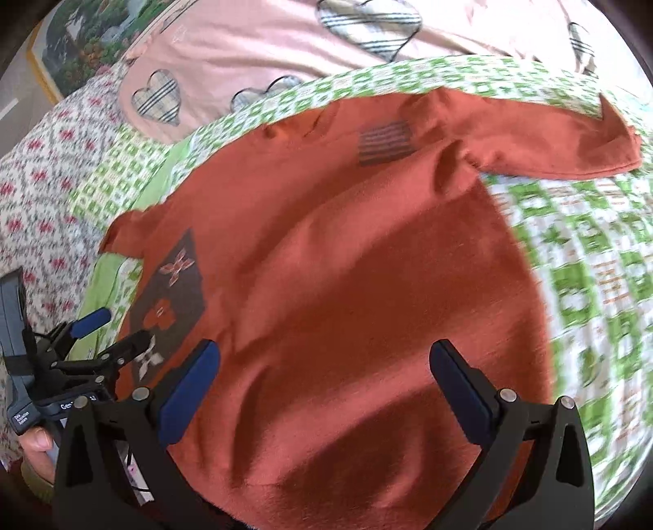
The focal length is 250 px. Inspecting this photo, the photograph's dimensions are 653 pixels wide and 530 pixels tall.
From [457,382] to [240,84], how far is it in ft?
2.119

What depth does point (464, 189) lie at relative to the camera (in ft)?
0.587

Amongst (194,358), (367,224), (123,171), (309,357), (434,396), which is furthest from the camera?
(123,171)

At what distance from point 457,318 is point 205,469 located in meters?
0.203

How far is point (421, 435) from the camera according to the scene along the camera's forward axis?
10.5 cm

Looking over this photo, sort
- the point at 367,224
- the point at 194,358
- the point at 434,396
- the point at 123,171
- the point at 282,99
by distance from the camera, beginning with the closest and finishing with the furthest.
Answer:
the point at 194,358 → the point at 434,396 → the point at 367,224 → the point at 282,99 → the point at 123,171

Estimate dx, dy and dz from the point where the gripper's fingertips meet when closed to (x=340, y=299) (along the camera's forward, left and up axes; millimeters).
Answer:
(44, -10, 16)

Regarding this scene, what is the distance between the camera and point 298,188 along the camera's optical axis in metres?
0.272

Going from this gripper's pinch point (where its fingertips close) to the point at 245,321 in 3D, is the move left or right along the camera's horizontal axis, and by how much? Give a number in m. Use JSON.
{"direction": "left", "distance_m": 0.063}

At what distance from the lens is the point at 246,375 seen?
0.553 feet

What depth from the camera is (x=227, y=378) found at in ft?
0.557

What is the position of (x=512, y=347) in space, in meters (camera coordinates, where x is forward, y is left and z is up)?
(0.104, -0.103, -0.043)

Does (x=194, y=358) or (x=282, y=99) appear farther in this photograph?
(x=282, y=99)

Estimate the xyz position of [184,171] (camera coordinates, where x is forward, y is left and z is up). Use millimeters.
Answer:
(463, 310, 218)

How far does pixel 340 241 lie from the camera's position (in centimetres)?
19.6

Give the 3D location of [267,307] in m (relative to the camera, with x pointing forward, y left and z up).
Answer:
(0.186, 0.043, -0.029)

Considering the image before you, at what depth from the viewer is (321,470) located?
11.6 cm

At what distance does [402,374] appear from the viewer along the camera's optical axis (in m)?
0.127

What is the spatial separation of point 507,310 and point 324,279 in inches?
5.03

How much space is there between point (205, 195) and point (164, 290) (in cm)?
15.8

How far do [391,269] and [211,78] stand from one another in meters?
0.600

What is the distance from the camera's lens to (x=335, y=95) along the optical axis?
0.378m

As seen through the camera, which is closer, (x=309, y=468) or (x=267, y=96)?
(x=309, y=468)

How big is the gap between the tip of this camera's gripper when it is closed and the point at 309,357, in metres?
0.037

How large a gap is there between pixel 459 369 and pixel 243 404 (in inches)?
5.77

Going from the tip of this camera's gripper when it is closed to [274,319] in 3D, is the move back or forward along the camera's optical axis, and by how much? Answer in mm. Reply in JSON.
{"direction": "forward", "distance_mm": 51}

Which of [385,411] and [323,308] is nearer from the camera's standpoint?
[385,411]
